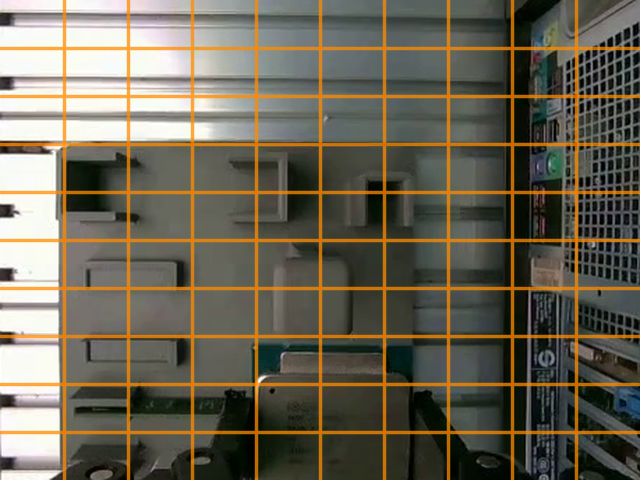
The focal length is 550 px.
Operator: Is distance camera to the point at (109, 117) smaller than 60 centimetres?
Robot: Yes.
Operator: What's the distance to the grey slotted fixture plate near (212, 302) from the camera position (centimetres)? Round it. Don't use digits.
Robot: Thirty-four centimetres.
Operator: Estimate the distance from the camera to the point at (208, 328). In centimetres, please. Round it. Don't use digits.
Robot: Thirty-four centimetres.
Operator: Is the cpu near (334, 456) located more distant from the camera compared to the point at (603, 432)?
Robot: No.
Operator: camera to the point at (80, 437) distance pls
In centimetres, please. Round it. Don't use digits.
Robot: Thirty-three centimetres.
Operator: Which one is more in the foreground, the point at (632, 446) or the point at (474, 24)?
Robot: The point at (632, 446).
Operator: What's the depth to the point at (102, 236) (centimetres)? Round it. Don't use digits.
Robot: Thirty-three centimetres.
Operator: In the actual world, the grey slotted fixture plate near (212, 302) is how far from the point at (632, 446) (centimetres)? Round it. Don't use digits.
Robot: Twenty-three centimetres.
